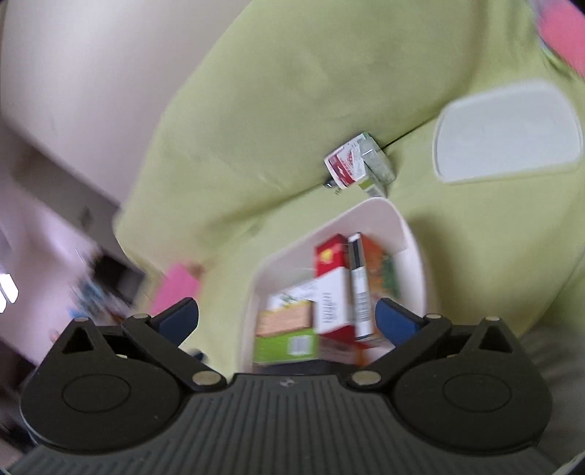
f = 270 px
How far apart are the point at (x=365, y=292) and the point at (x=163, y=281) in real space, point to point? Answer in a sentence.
The point at (x=365, y=292) and the point at (x=163, y=281) are 135.1 centimeters apart.
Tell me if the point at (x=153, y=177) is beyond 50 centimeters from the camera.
yes
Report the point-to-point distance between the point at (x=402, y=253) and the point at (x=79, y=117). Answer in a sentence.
In the real scene, the point at (x=402, y=253) and the point at (x=79, y=117) are separated by 147.2 centimeters, point to point.
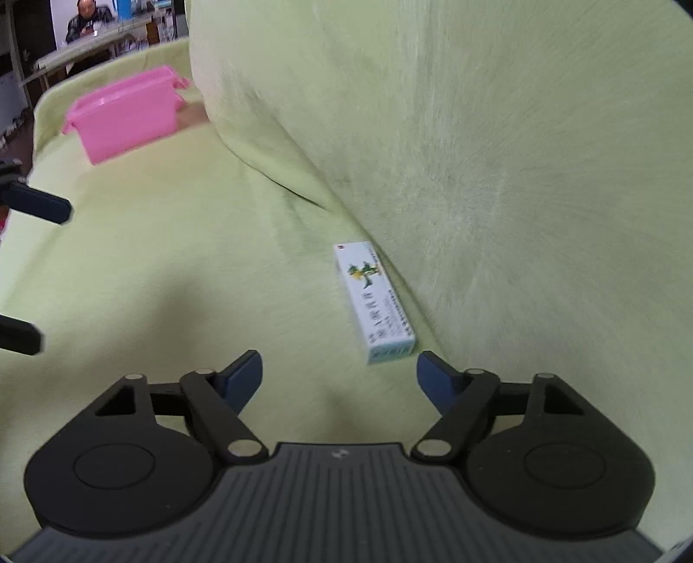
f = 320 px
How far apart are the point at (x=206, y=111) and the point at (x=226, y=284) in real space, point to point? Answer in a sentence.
The point at (x=206, y=111) and the point at (x=226, y=284) are 42.3 centimeters apart.
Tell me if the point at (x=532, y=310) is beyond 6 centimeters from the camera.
yes
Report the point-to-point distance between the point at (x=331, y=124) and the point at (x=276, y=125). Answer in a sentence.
In the real scene, the point at (x=331, y=124) and the point at (x=276, y=125) are separated by 12.2 centimeters, point to point.
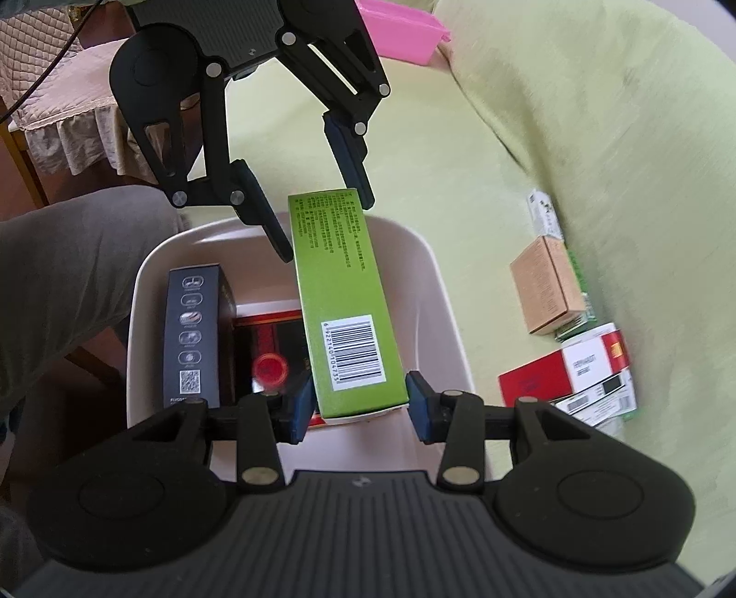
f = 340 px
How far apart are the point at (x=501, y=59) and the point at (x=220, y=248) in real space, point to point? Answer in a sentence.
The point at (x=501, y=59) and the point at (x=220, y=248) are 69.2 centimeters apart.
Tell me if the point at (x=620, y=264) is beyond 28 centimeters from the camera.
yes
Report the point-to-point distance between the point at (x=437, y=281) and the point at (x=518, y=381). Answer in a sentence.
In the real scene, the point at (x=437, y=281) and the point at (x=518, y=381) are separated by 16.4 centimeters, point to point.
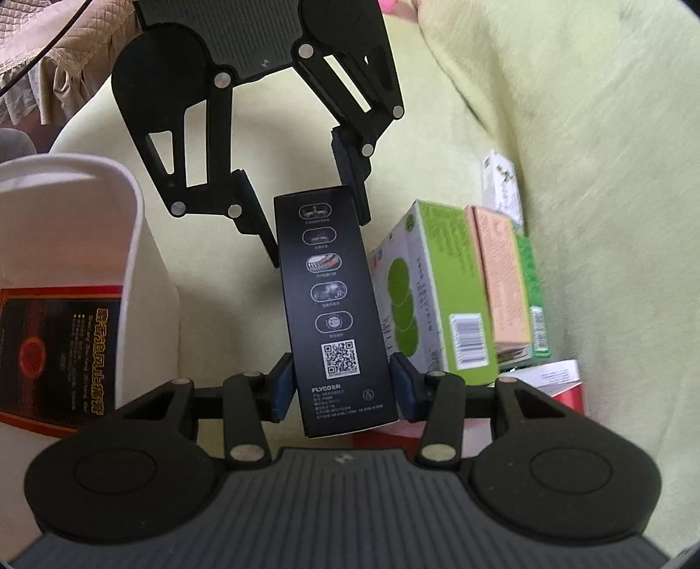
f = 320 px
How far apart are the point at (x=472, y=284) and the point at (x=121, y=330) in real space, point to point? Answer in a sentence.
The point at (x=472, y=284) and the point at (x=121, y=330) are 18.5 centimeters apart.
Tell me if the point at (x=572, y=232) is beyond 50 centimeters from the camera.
no
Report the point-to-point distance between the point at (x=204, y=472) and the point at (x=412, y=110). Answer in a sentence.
In the real scene, the point at (x=204, y=472) and the point at (x=412, y=110) are separated by 45.8 centimeters, point to point.
